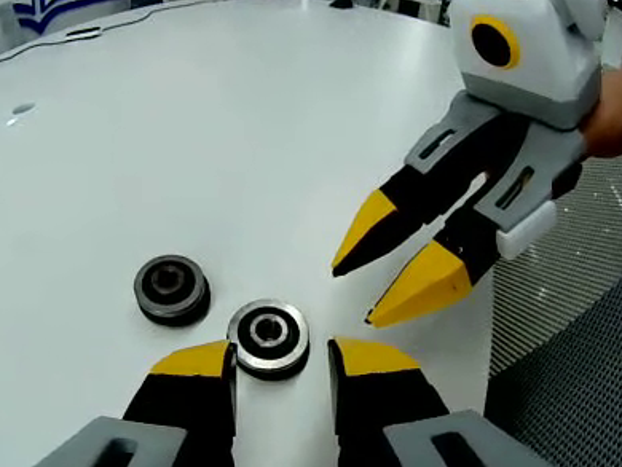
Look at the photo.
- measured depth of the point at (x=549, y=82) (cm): 11
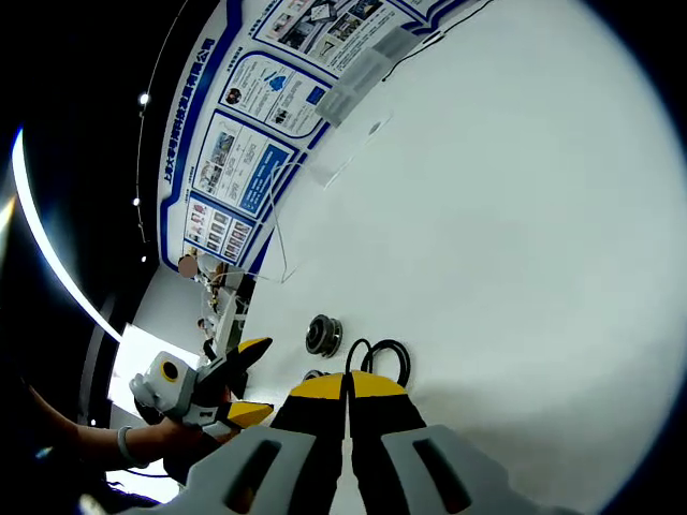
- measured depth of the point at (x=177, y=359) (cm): 21
